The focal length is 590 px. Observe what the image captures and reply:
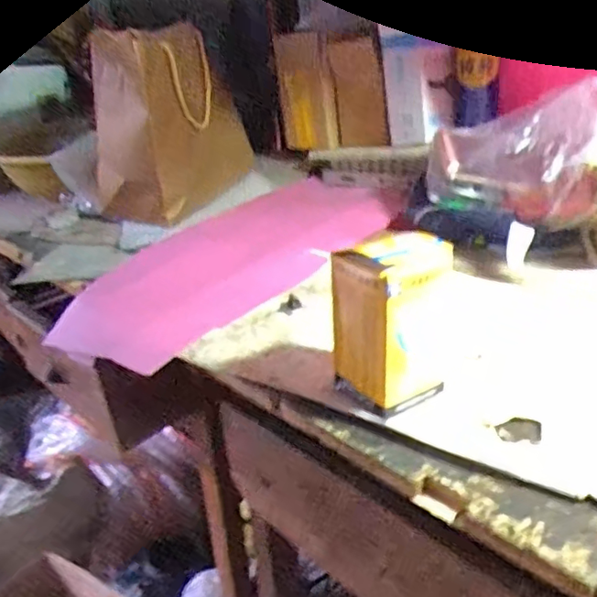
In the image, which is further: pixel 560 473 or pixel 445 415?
pixel 445 415

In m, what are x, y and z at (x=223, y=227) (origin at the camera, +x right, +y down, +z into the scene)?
(-0.094, -0.090, 0.749)

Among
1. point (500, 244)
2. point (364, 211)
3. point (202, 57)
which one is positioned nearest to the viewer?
point (500, 244)

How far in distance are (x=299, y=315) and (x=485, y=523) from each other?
300 millimetres

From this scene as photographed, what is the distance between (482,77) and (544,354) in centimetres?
51.4

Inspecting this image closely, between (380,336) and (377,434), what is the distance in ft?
0.25

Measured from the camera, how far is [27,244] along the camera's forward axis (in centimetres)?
92.5

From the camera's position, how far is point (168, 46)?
0.88 meters

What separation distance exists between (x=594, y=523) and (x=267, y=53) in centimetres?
92.9

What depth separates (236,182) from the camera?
1074 mm

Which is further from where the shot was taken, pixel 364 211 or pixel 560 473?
pixel 364 211

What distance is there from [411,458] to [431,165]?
1.536 feet

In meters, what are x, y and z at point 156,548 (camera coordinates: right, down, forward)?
(-0.289, 0.507, 1.204)

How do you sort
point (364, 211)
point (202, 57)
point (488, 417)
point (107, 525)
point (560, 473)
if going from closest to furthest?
point (560, 473) → point (488, 417) → point (364, 211) → point (202, 57) → point (107, 525)

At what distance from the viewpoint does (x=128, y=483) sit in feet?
4.21

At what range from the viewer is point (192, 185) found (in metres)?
0.97

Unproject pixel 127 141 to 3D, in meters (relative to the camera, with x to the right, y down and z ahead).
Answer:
(-0.251, -0.231, 0.870)

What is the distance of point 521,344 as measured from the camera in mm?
537

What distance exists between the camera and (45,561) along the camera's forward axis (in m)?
1.02

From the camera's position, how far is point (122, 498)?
129.5 centimetres

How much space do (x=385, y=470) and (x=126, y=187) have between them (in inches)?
25.43

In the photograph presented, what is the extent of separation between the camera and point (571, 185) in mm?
603

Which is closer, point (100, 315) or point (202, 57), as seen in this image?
point (100, 315)
